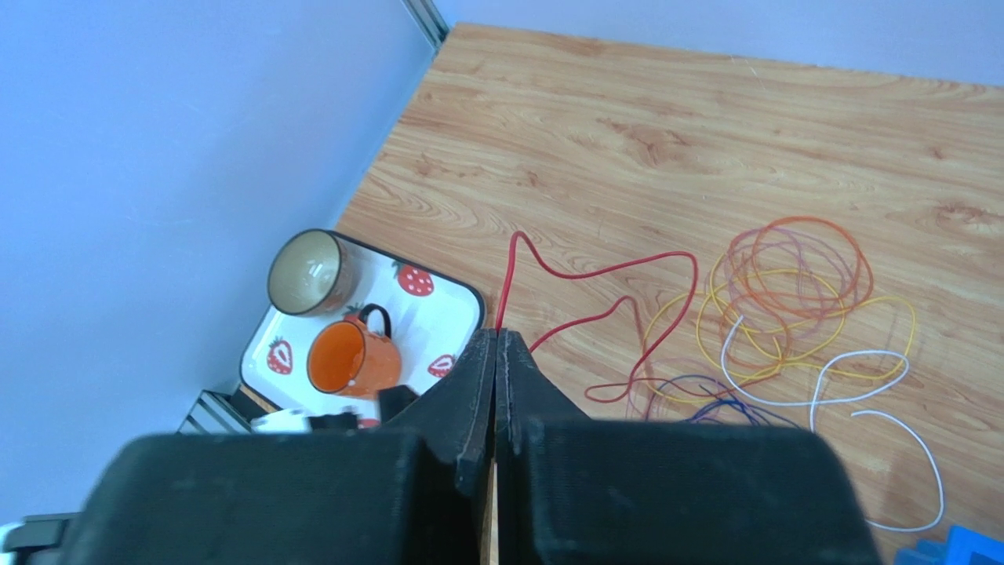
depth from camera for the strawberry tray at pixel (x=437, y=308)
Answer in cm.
It's roughly 67.9 cm from the lens.
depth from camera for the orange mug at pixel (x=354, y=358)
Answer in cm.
It's roughly 64.4 cm from the lens.
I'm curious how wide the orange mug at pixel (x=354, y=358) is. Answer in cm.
10.9 cm or so.
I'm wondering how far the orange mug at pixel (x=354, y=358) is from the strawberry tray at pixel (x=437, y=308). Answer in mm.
Around 124 mm, point to point.
